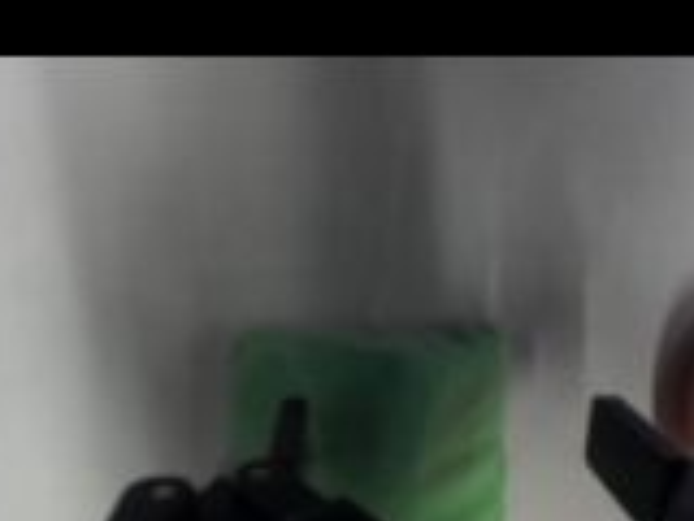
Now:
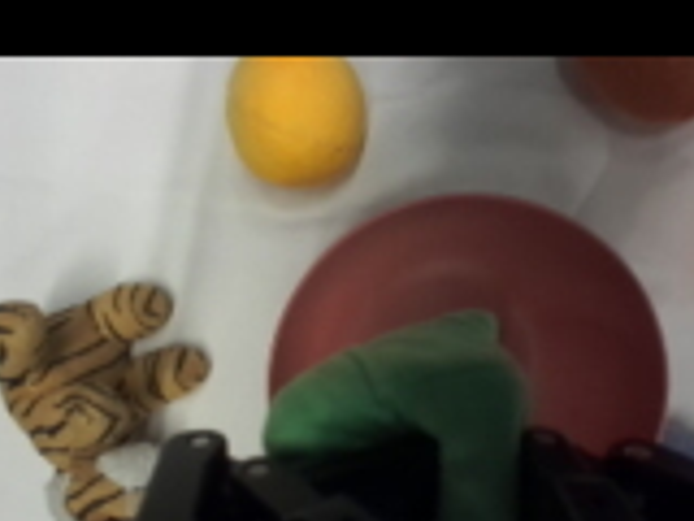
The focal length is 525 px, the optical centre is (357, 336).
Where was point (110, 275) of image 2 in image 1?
out of view
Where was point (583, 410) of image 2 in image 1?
out of view
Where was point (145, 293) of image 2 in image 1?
out of view
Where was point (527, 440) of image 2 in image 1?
on the gripper
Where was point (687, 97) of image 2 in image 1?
out of view
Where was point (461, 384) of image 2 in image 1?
moved
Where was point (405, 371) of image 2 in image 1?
moved
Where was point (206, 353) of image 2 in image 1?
out of view
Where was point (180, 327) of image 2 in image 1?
out of view
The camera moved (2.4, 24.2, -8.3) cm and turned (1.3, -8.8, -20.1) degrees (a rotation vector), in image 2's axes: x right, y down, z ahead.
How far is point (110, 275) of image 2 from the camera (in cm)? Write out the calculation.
In image 1: out of view, so can't triangulate
Depth: about 30.4 cm
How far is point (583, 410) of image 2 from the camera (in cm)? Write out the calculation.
In image 1: out of view, so can't triangulate
Depth: about 27.2 cm
